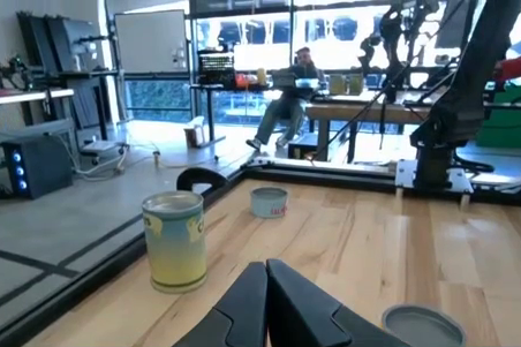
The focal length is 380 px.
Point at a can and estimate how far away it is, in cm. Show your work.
Position in the image: (173, 208)
Opposite edges: (171, 191), (179, 292)
Size in pixels = √((179 - 171)² + (292 - 191)²) = 101 px
Real size ≈ 11.5 cm
Distance = focal length · real size / size in pixels = 380 · 11.5 / 101 = 43.3 cm
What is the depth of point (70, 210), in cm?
295.3
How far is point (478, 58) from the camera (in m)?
0.564
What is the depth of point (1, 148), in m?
3.255
